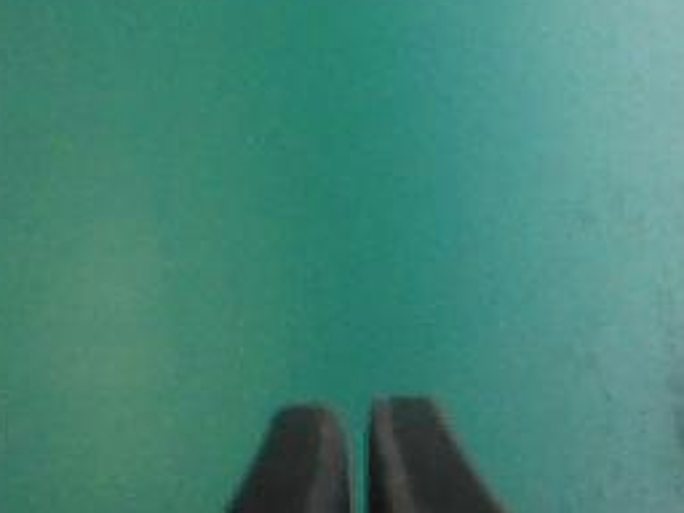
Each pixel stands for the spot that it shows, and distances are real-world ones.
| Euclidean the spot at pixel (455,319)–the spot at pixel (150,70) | 15 cm. |
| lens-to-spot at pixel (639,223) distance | 39 cm. |
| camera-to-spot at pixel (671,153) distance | 39 cm. |
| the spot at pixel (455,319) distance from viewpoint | 39 cm. |
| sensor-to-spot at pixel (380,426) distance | 11 cm. |
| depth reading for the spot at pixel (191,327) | 41 cm. |
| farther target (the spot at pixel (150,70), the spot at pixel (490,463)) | The spot at pixel (150,70). |
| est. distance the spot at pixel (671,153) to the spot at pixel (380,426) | 30 cm. |
